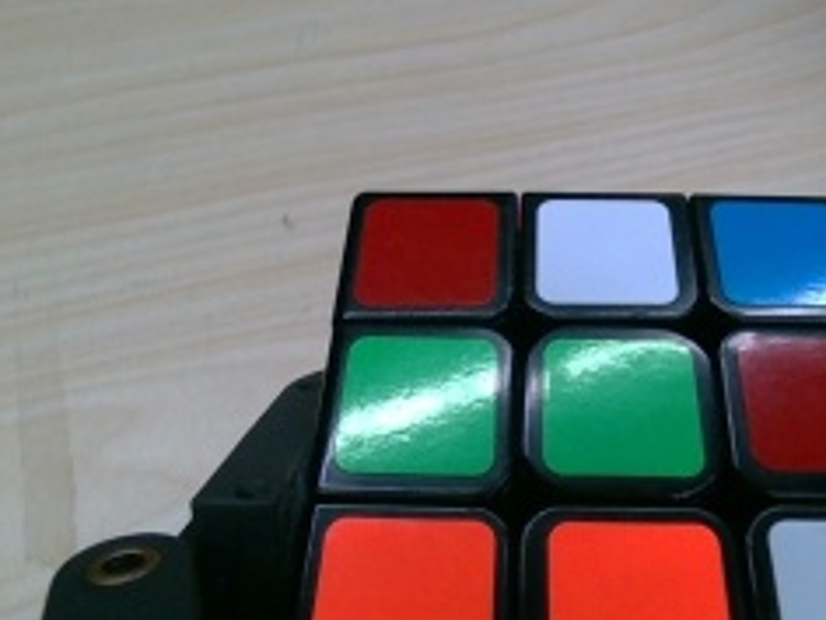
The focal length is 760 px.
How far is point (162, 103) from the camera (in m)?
0.218
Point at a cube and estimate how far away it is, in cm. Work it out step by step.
Location: (631, 471)
Edge pixels: (540, 406), (701, 406)
Span in pixels = 701 - 540 = 161 px
Physical span ≈ 1.6 cm
Depth = focal length * physical span / span in pixels = 760 * 1.6 / 161 = 7.6 cm
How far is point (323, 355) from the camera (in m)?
0.174
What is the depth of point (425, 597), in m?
0.067
